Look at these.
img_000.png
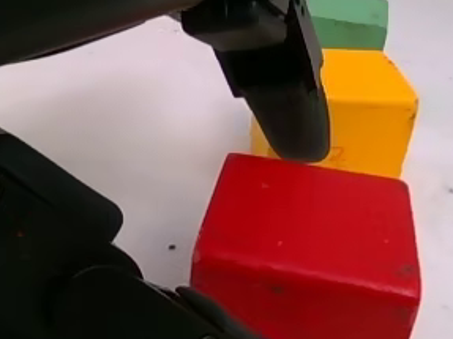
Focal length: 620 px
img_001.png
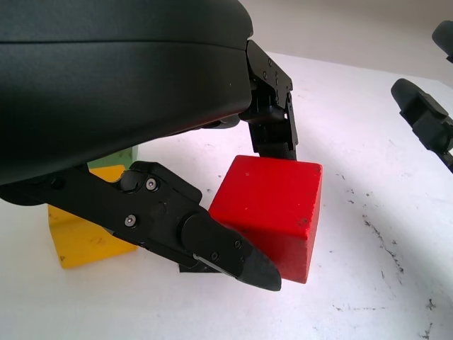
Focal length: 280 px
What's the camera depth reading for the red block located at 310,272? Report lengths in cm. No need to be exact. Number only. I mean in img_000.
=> 13
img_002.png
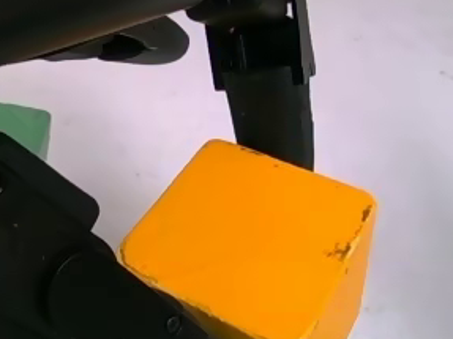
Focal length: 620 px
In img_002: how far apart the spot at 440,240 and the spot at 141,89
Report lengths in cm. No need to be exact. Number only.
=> 17
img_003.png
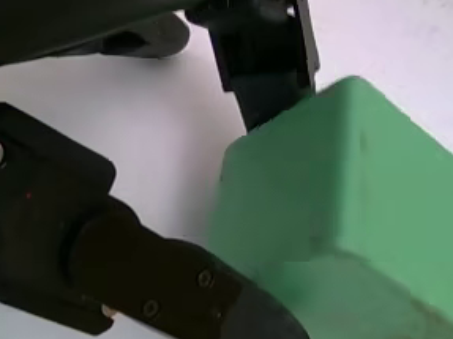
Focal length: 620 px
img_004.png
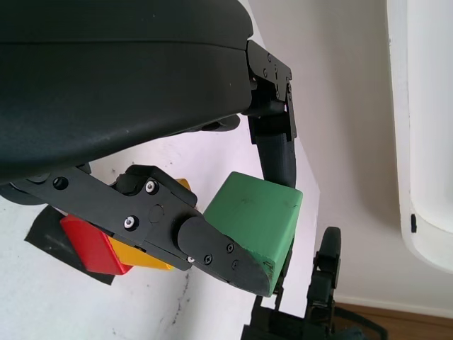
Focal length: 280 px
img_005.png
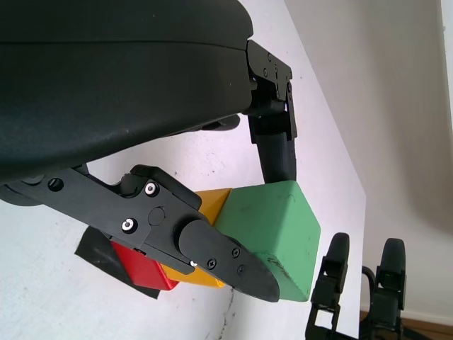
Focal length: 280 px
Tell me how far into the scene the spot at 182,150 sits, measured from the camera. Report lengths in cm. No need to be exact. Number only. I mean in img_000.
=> 26
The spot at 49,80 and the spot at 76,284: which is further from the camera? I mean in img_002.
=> spot at 49,80
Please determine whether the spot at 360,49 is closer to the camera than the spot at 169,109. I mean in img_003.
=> no
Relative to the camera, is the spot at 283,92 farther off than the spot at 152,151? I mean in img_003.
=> no
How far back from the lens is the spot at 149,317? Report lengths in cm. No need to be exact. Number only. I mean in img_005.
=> 24
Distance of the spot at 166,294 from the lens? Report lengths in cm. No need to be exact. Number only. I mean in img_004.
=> 31
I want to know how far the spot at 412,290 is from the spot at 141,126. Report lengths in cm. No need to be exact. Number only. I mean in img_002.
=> 15
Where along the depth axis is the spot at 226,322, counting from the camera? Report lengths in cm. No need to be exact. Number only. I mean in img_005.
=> 32
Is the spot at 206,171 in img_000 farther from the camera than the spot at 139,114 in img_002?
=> no
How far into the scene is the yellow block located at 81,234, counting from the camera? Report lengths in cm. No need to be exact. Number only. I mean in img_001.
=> 17
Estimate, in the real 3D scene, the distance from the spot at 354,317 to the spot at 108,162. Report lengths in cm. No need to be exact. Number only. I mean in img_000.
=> 14
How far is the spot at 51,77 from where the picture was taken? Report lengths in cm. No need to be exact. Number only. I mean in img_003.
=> 19
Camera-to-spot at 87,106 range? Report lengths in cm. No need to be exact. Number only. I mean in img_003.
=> 19
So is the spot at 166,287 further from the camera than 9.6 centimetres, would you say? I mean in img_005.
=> yes
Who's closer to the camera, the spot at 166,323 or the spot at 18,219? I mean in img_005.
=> spot at 18,219
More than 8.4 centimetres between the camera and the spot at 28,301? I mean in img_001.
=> yes
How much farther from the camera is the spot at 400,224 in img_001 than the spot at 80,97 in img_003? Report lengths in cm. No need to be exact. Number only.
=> 10
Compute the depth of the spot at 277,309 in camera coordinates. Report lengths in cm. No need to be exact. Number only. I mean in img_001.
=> 20
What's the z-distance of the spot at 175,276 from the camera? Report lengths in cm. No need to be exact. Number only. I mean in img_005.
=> 19
